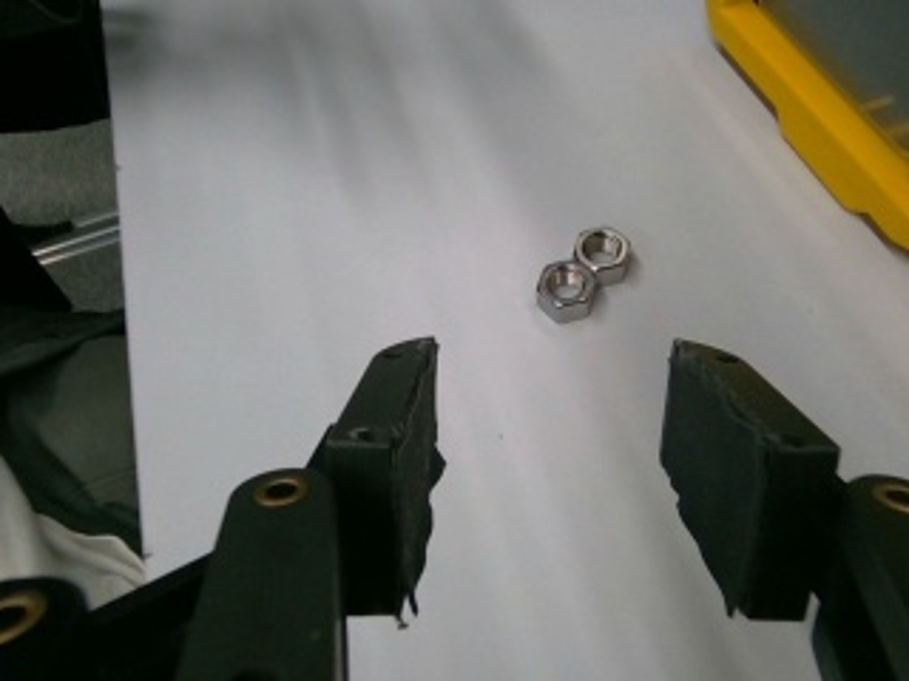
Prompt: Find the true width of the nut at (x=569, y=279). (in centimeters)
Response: My estimate is 2.1cm.

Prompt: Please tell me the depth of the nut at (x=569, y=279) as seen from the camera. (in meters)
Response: Somewhere near 0.240m.

